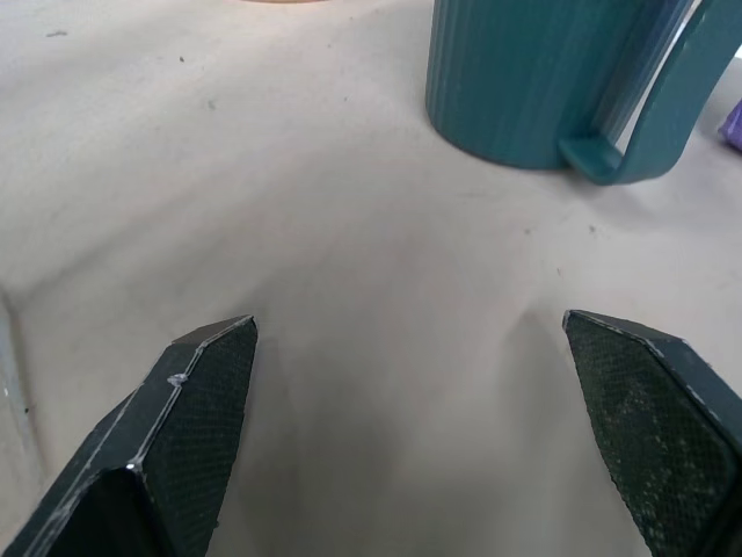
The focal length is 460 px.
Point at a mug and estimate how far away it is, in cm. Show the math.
Location: (537, 81)
Edge pixels: (426, 92), (710, 92)
Size in pixels = 710 − 426 = 284 px
Actual size ≈ 8.2 cm
Depth = focal length × actual size ÷ size in pixels = 460 × 8.2 ÷ 284 = 13.3 cm
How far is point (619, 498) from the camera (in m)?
0.086
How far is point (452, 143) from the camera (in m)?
0.159
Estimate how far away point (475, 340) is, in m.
0.110
